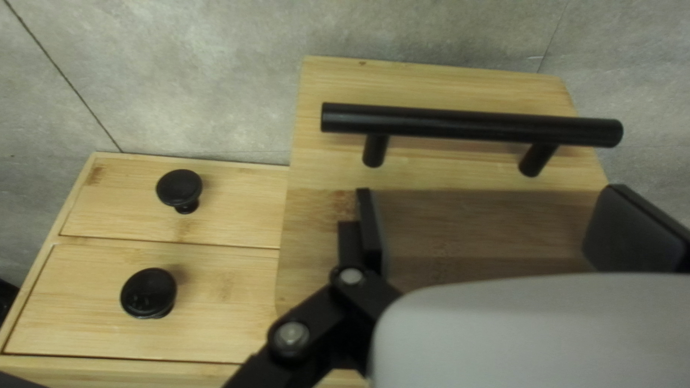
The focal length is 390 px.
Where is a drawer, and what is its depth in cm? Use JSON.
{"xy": [118, 210], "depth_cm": 27.7}
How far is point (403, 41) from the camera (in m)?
0.229
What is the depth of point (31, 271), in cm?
24.5
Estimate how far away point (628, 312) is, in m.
0.074
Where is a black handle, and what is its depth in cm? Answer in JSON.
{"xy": [178, 188], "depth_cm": 26.8}
